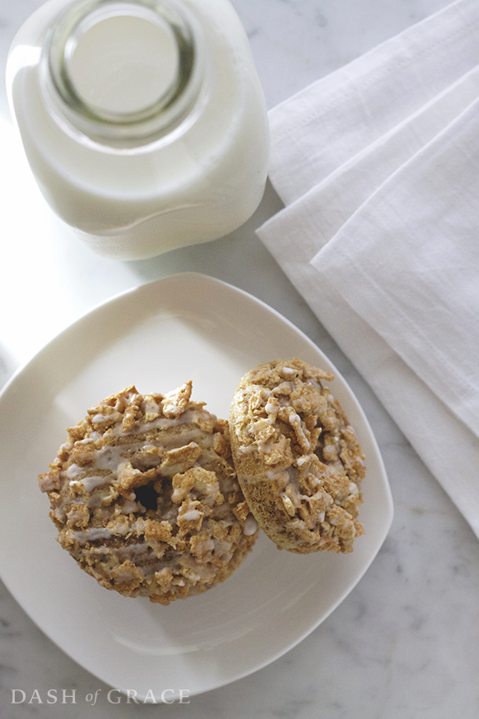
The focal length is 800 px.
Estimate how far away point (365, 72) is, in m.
0.355
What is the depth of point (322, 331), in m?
0.367
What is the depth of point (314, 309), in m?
0.361
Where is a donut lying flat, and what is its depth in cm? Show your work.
Location: (151, 496)
Opposite edges: (96, 405), (205, 590)
Apparent span = √((205 - 96)² + (590 - 405)²) = 215 px
True span ≈ 8.2 cm
Distance = focal length × true span / apparent span = 800 × 8.2 / 215 = 30.5 cm
